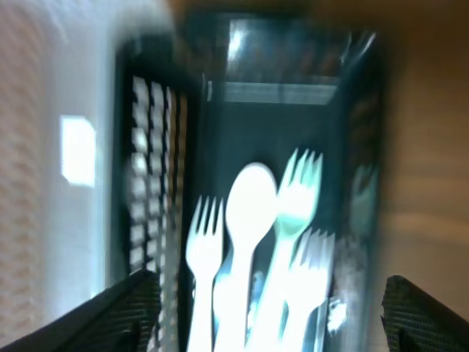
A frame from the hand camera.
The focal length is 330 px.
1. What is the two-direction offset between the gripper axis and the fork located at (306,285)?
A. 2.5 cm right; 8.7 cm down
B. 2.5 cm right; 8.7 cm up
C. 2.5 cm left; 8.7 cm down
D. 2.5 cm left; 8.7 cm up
A. 2.5 cm right; 8.7 cm down
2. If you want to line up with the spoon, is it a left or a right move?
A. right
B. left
B. left
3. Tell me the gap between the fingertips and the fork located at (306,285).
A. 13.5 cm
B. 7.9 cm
A. 13.5 cm
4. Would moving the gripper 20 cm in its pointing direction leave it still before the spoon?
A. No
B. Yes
A. No
